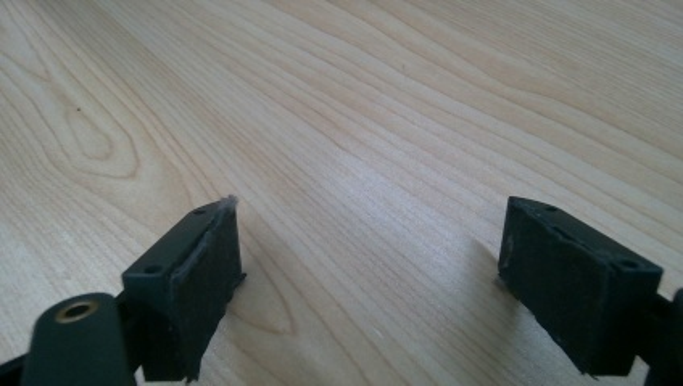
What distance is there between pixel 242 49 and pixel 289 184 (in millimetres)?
72

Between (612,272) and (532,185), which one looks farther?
(532,185)

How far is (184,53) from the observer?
0.493ft

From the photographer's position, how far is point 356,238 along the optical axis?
0.360 feet

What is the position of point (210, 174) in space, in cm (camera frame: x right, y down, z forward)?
(-4.5, -0.6, 12.1)

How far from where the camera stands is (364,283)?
10.3 cm

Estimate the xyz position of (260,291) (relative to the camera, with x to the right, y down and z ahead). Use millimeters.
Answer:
(-23, 29, 102)

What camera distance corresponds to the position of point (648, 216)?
113mm

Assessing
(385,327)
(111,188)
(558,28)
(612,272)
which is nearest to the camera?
(612,272)

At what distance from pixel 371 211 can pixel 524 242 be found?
0.05 meters

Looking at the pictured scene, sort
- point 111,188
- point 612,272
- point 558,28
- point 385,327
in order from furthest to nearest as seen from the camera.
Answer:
point 558,28 → point 111,188 → point 385,327 → point 612,272

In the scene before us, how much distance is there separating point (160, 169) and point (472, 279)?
0.11 metres

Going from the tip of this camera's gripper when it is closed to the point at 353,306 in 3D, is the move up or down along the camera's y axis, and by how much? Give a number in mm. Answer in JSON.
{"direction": "down", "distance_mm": 26}

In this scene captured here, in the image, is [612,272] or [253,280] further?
[253,280]

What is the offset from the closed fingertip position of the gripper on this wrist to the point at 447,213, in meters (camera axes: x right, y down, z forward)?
(0.026, 0.000, 0.001)

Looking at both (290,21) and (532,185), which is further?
(290,21)

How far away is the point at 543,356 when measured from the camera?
0.307 ft

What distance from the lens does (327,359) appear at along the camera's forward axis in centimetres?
9.4

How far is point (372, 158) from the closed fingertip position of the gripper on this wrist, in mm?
22

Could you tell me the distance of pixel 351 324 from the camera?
0.10 metres

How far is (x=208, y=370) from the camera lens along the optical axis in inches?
3.64

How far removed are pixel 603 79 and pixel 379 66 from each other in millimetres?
92

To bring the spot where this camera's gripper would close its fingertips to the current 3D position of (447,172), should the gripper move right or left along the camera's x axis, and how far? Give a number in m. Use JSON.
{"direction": "right", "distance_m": 0.028}

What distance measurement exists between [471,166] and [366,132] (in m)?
0.04

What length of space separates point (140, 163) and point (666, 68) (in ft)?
0.69

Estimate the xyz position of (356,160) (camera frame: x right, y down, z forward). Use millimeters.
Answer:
(6, -12, 124)

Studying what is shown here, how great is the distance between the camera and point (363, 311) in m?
0.10
